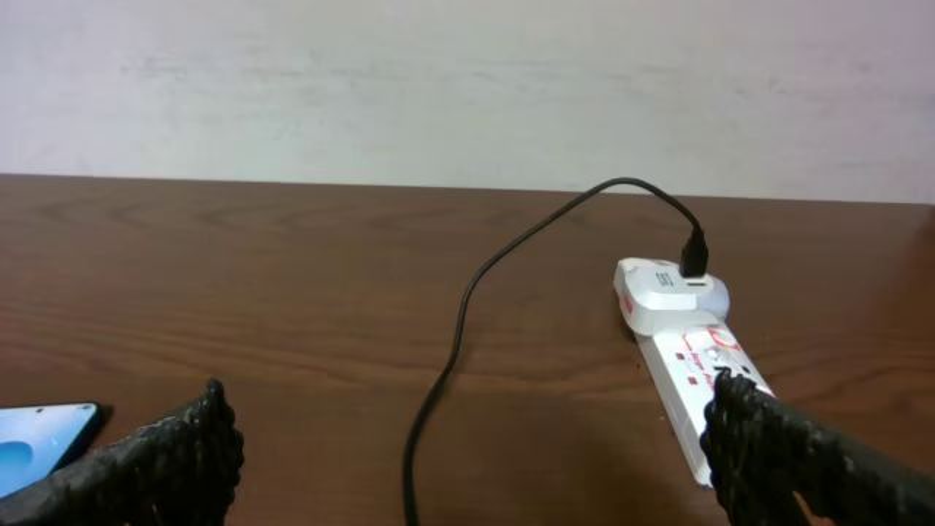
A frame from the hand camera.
Question: how much distance between gripper fingers and the phone
In centimeters, please. Reply in plain English.
Answer: 32.0 cm from the fingertips.

